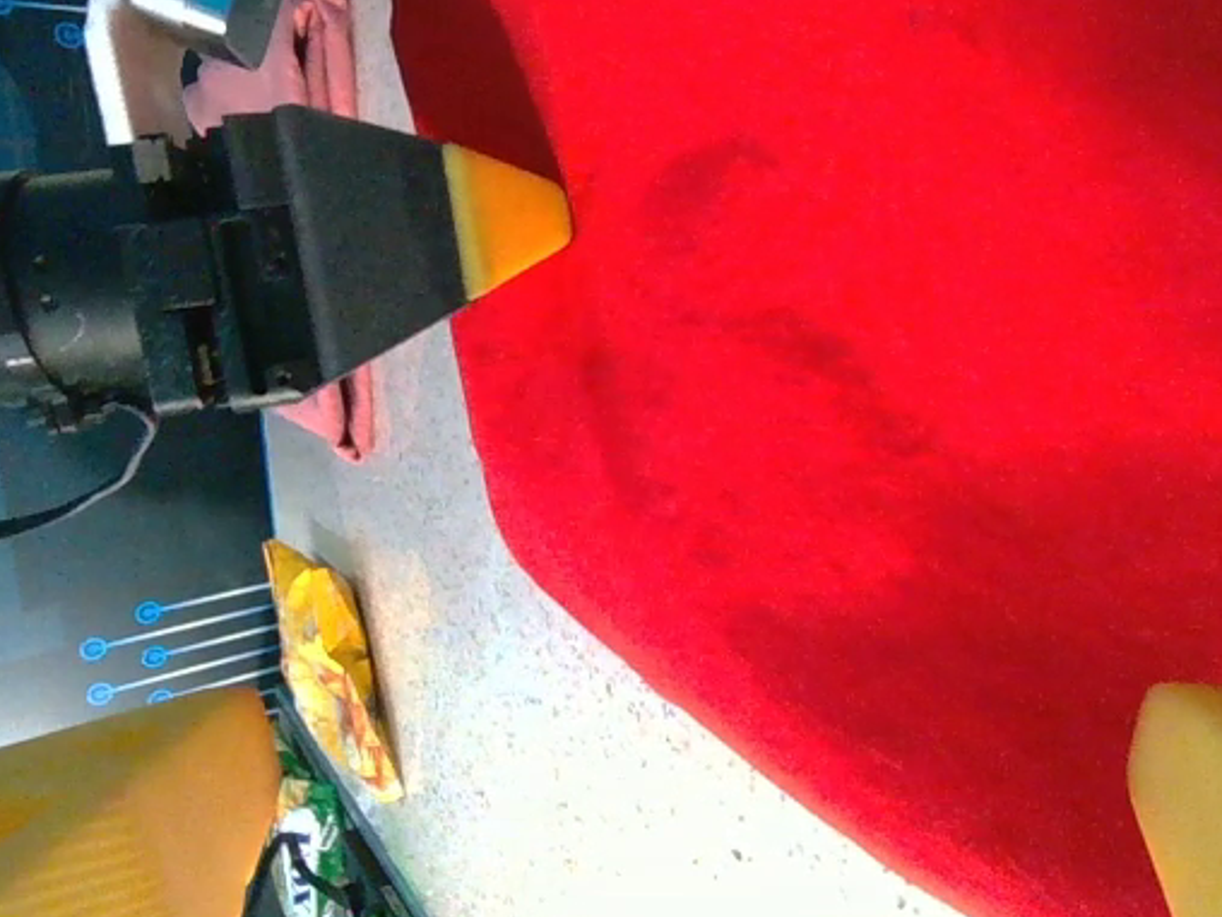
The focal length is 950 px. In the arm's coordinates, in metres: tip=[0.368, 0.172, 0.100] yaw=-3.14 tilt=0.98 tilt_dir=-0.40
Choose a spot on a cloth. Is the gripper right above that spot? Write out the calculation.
Cloth: pixel (968, 386)
Spot straight below the gripper: (1137, 569)
Gap right in the image ≈ -0.028 m
Gap up in the image ≈ 0.026 m
Image right, in the arm's axes = (cos(yaw), sin(yaw)) = (cos(-3.14), sin(-3.14)) = (-1.000, -0.002)
Image up, in the arm's axes = (-sin(yaw), cos(yaw)) = (0.002, -1.000)
Move = gap right × image right + gap up × image up = -0.028 × (-1.000, -0.002) + 0.026 × (0.002, -1.000) = (0.028, -0.026) m
Goal = tip + move = (0.368, 0.172) + (0.028, -0.026) = (0.396, 0.146) m
Distance to move = √(0.028² + (-0.026)²) = 0.038 m
Lined up (within 0.02 m)? 0.038 ≥ 0.02, so no
